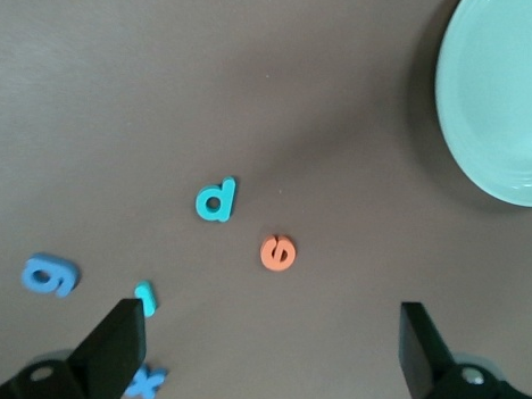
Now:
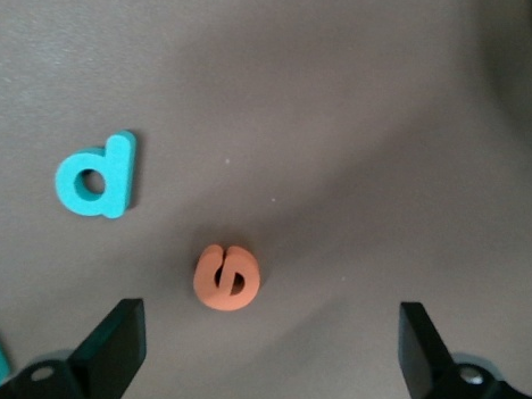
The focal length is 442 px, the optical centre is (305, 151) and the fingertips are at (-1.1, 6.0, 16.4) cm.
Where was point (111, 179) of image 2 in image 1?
[224, 201]
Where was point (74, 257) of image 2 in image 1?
[200, 243]
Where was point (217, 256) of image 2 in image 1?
[273, 241]
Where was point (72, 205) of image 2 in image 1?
[203, 215]
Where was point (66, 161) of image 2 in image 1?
[202, 193]
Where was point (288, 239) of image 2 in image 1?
[309, 232]
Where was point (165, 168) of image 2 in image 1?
[248, 194]
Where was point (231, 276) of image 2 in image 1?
[280, 252]
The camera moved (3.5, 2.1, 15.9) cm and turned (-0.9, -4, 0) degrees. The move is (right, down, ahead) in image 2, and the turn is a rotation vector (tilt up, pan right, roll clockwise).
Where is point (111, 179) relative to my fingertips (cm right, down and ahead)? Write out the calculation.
Match in image 1: (224, 201)
Lens distortion: small
Corrected for the turn = (224, 201) rotated by (0.9, 4, 0) degrees = (256, 194)
Shift in x = 256 - 111 = 145 px
Pixels from centre = 256 - 305 = -49 px
Depth = (focal length * move right - pixels from centre * move ahead) / shift = (442 * 3.5 - (-49) * 15.9) / 145 = (1547 - (-779.1)) / 145 = 2326.1 / 145 = 16.0 cm
Right of the camera = (x - centre x) * depth / focal length = (111 - 305) * 16.0 / 442 = -7.0 cm
Down from the camera = (y - centre y) * depth / focal length = (179 - 151) * 16.0 / 442 = 1.0 cm
From the fingertips = (right, down, depth) - fingertips = (-7.0, 1.0, 16.0) - (-1.1, 6.0, 16.4) = (-5.9, -5.0, -0.4) cm
Is that point where the fingertips would close? no
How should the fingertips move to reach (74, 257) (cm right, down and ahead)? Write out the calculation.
Match in image 1: (200, 243)
Lens distortion: small
Corrected for the turn = (200, 243) rotated by (0.9, 4, 0) degrees = (232, 235)
Shift in x = 232 - 74 = 158 px
Pixels from centre = 232 - 305 = -73 px
Depth = (focal length * move right - pixels from centre * move ahead) / shift = (442 * 3.5 - (-73) * 15.9) / 158 = (1547 - (-1160.7)) / 158 = 2707.7 / 158 = 17.1 cm
Right of the camera = (x - centre x) * depth / focal length = (74 - 305) * 17.1 / 442 = -8.9 cm
Down from the camera = (y - centre y) * depth / focal length = (257 - 151) * 17.1 / 442 = 4.1 cm
From the fingertips = (right, down, depth) - fingertips = (-8.9, 4.1, 17.1) - (-1.1, 6.0, 16.4) = (-7.8, -1.9, 0.7) cm
Is that point where the fingertips would close? no
